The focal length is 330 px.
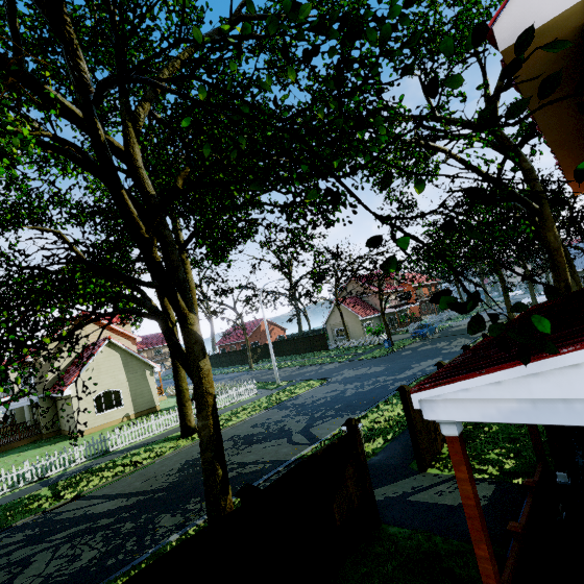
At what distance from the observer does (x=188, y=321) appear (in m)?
8.81

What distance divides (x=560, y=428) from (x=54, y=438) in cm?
3039

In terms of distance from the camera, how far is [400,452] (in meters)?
10.3

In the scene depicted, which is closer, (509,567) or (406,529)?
(509,567)

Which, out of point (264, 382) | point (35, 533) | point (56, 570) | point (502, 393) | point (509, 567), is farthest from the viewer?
point (264, 382)

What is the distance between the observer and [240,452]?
1371 cm

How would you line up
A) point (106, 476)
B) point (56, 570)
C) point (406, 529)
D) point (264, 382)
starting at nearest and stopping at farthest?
point (406, 529)
point (56, 570)
point (106, 476)
point (264, 382)

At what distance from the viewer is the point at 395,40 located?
1375cm

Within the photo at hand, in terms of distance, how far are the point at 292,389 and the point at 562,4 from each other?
2362cm

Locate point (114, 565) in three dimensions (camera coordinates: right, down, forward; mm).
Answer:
(-4261, 6556, 7848)

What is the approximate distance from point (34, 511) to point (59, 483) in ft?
8.18

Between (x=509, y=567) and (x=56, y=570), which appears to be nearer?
(x=509, y=567)

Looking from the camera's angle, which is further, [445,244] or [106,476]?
[445,244]

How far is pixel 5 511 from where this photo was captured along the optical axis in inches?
487

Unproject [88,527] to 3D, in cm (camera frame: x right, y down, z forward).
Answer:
(-623, 719, 1001)

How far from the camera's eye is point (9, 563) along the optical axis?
889cm

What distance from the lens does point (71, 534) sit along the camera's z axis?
9779mm

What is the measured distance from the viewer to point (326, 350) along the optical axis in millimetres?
43816

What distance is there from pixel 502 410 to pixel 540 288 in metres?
91.3

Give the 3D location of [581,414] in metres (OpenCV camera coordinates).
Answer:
(2.26, 0.96, 2.64)

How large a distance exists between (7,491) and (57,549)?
27.8 ft

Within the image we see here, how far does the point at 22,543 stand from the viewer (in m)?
9.87

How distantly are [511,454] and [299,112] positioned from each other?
30.7ft
